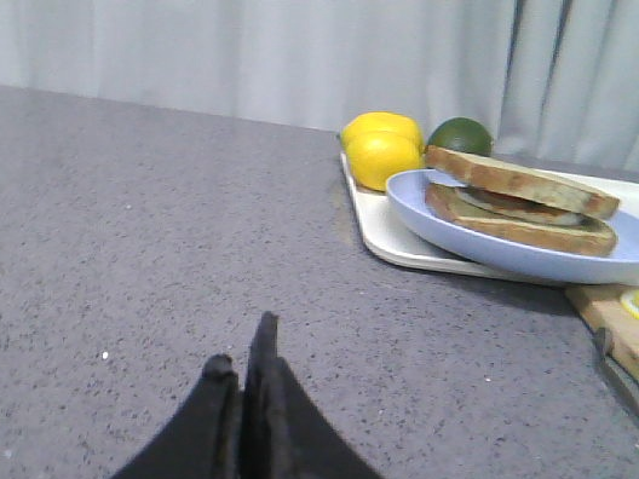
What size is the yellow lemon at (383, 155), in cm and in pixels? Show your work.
True size ≈ 6.5 cm
Edge pixels: (353, 174), (409, 139)
Size in pixels = sqrt((409 - 353)^2 + (174 - 139)^2) = 66 px
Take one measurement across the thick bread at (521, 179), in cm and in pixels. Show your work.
True size ≈ 2.3 cm
Edge pixels: (517, 196), (525, 167)
Size in pixels = sqrt((525 - 517)^2 + (196 - 167)^2) = 30 px
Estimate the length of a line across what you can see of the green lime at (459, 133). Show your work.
True size ≈ 5.7 cm
Edge pixels: (437, 129), (492, 140)
Size in pixels = sqrt((492 - 437)^2 + (140 - 129)^2) = 56 px
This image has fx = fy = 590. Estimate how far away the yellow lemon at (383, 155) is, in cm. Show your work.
Distance = focal length * true size / size in pixels = 590 * 6.5 / 66 = 58.1 cm
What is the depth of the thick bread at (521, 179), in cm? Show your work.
Distance = focal length * true size / size in pixels = 590 * 2.3 / 30 = 45.2 cm
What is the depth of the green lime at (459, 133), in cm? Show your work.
Distance = focal length * true size / size in pixels = 590 * 5.7 / 56 = 60.1 cm
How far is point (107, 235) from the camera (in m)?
0.454
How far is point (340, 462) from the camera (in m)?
0.077
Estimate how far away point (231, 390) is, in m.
0.104
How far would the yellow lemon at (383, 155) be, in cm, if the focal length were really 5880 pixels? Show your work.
Distance = focal length * true size / size in pixels = 5880 * 6.5 / 66 = 579.1 cm
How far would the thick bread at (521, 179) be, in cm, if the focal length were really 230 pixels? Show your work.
Distance = focal length * true size / size in pixels = 230 * 2.3 / 30 = 17.6 cm
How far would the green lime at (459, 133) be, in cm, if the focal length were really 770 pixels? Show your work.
Distance = focal length * true size / size in pixels = 770 * 5.7 / 56 = 78.4 cm
